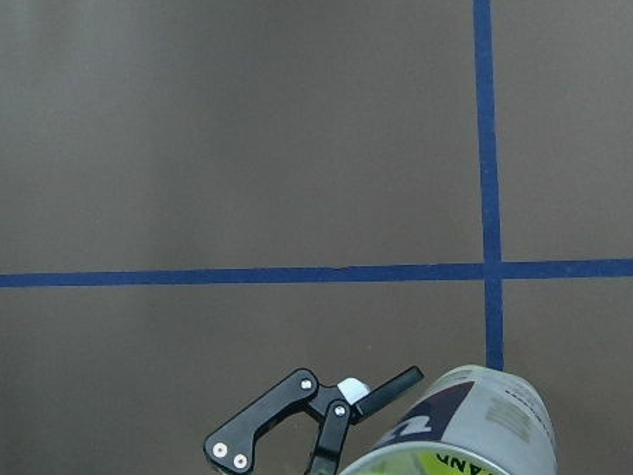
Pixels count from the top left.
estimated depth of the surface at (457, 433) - 220 mm
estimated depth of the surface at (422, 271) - 399 mm
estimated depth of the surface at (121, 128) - 475 mm
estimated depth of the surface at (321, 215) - 422 mm
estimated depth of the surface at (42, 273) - 491 mm
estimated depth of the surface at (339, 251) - 416 mm
